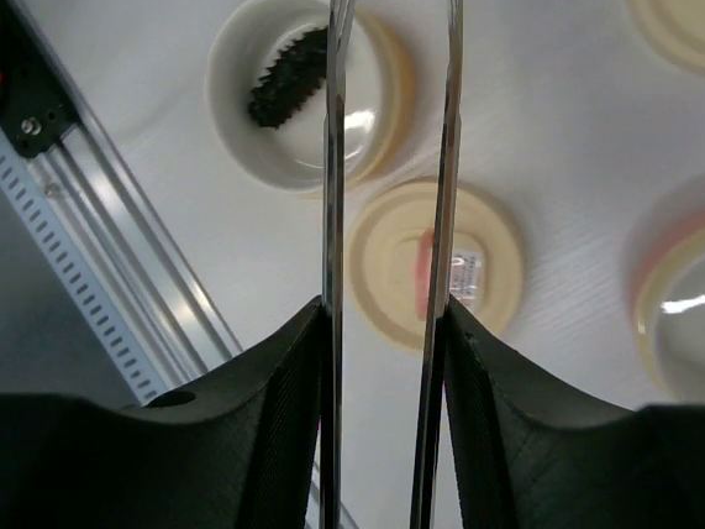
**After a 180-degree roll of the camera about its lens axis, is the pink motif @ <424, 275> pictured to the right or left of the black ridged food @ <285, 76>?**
Left.

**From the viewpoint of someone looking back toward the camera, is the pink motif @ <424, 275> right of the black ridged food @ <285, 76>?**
No.

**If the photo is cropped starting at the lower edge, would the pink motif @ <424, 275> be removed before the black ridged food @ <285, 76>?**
Yes.

